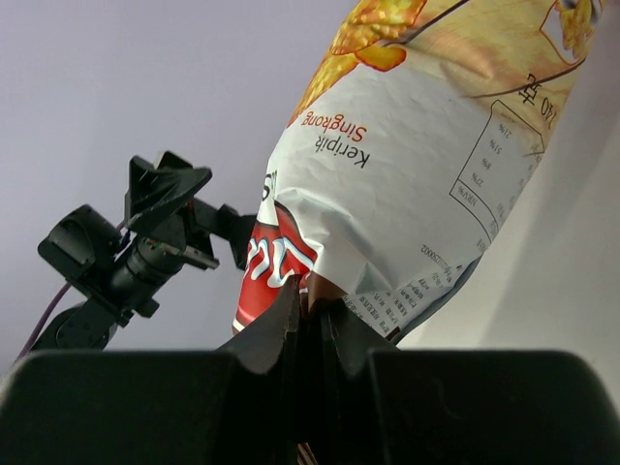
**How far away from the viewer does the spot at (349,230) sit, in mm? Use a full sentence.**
The range from the camera to the spot at (349,230) is 113 mm.

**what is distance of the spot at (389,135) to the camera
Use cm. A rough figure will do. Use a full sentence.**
Measured from the camera, the spot at (389,135) is 12 cm away.

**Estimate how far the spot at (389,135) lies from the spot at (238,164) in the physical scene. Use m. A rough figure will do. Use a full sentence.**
The distance from the spot at (238,164) to the spot at (389,135) is 0.59 m.

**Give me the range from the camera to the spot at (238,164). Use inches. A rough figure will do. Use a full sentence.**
The spot at (238,164) sits 27 in from the camera.

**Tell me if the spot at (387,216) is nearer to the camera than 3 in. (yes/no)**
no

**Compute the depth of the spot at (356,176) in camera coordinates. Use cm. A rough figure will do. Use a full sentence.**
The spot at (356,176) has a depth from the camera of 12 cm.

